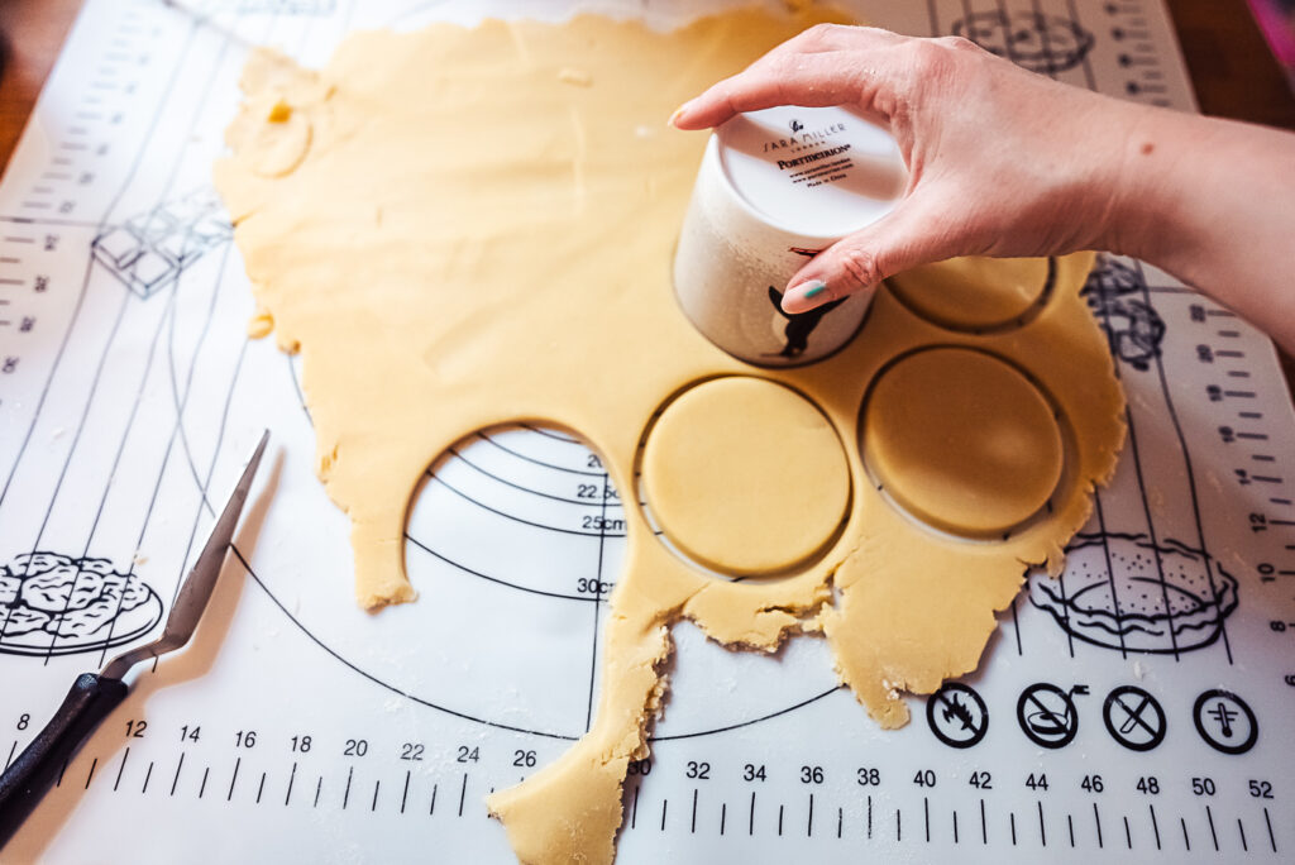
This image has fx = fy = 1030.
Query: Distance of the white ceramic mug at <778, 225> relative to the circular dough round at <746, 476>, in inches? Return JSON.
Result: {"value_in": 3.9}
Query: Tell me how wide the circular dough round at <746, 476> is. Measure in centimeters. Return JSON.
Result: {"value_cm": 8.2}
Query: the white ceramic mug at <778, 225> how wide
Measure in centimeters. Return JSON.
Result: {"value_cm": 9.5}
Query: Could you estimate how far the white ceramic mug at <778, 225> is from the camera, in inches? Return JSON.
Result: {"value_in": 14.0}
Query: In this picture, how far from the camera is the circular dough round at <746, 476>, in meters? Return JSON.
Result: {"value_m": 0.401}
